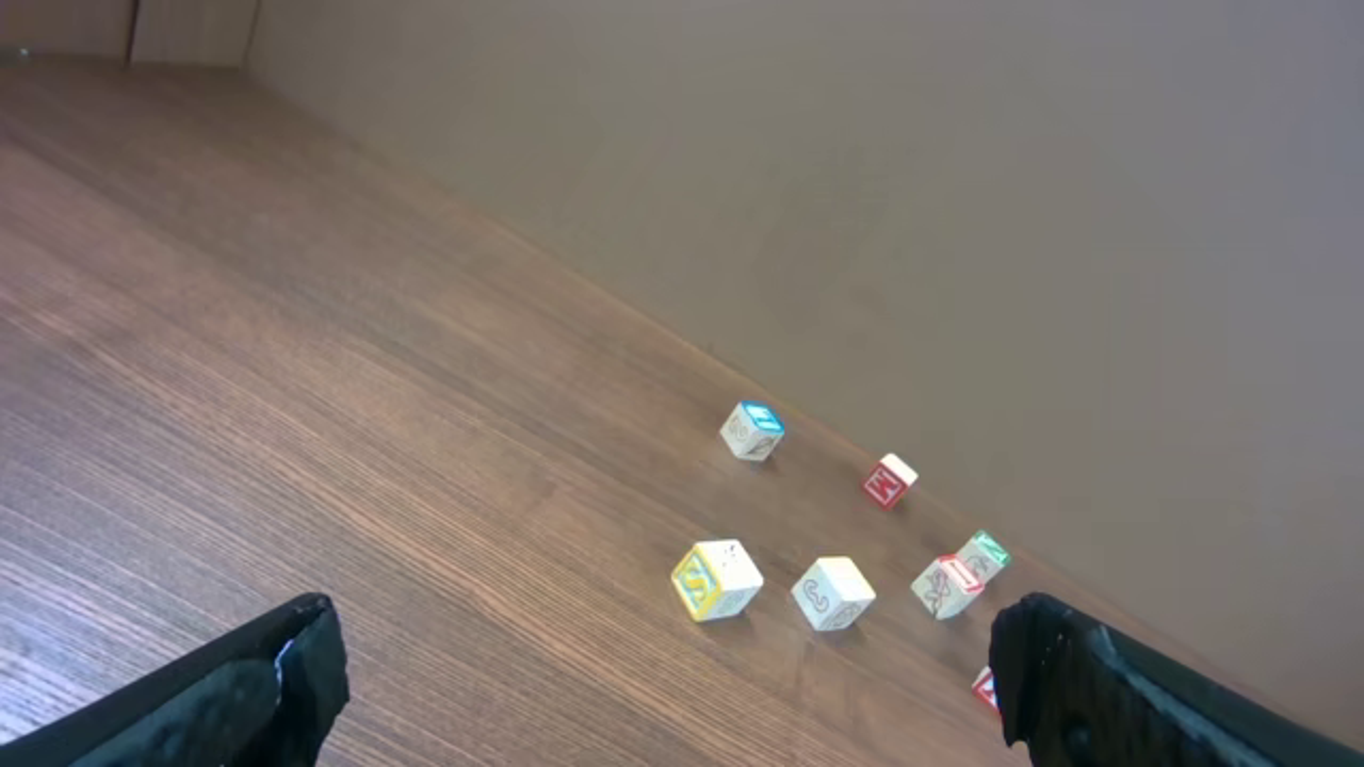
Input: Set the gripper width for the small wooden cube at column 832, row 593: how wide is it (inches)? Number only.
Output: 1.6
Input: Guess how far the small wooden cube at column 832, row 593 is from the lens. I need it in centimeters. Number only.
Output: 38.5
